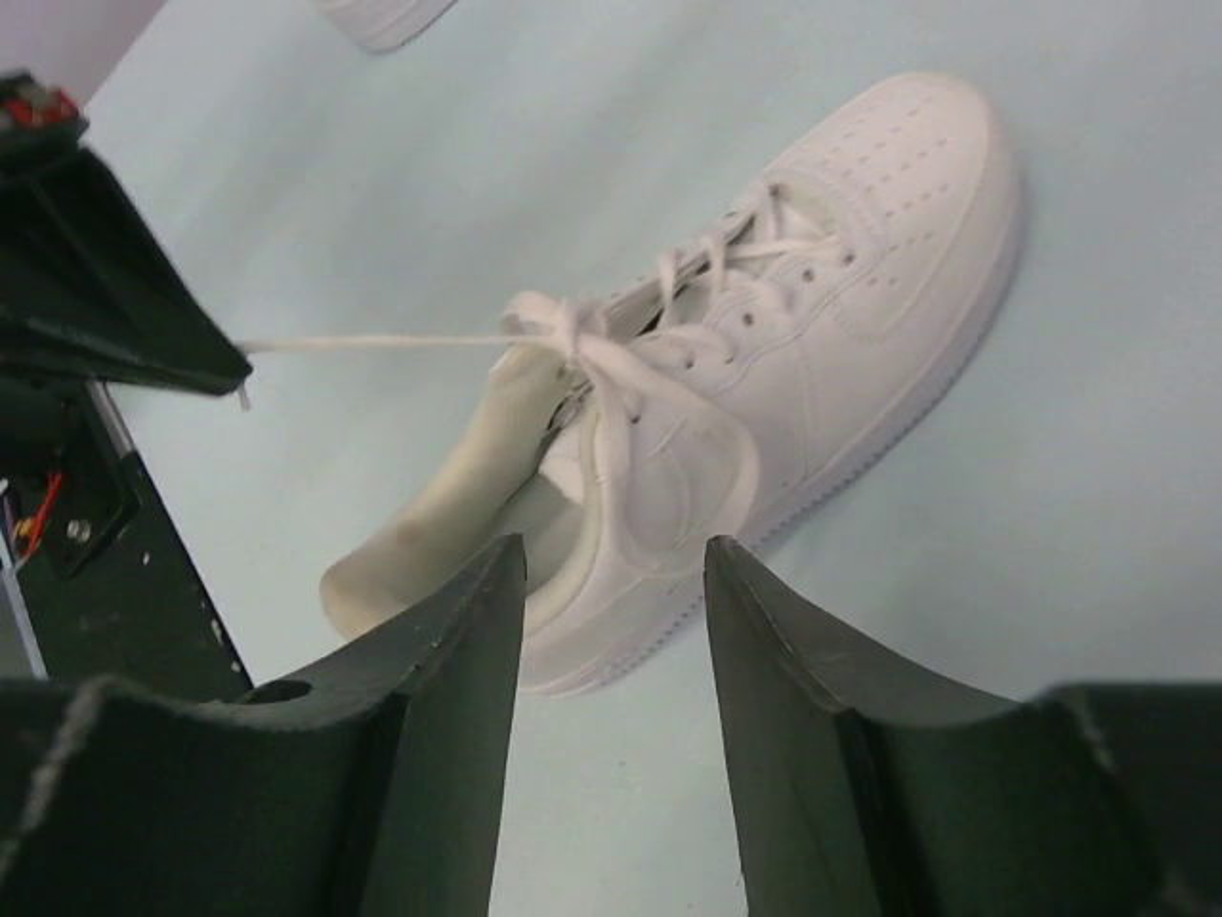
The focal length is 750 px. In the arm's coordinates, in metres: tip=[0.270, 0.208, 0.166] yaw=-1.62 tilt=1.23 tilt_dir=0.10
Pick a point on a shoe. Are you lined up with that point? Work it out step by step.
Shoe: at (833, 304)
Spot straight below the gripper: (778, 622)
Gap right in the picture ≈ 0.039 m
Gap up in the picture ≈ 0.092 m
Picture right, in the arm's axes = (cos(yaw), sin(yaw)) = (cos(-1.62), sin(-1.62)) = (-0.049, -0.999)
Picture up, in the arm's axes = (-sin(yaw), cos(yaw)) = (0.999, -0.049)
Move = gap right × picture right + gap up × picture up = 0.039 × (-0.049, -0.999) + 0.092 × (0.999, -0.049) = (0.090, -0.043) m
New position = tip + move = (0.270, 0.208) + (0.090, -0.043) = (0.360, 0.165) m
Length of the move = √(0.090² + (-0.043)²) = 0.100 m
Lined up (within 0.02 m)? 0.100 ≥ 0.02, so no
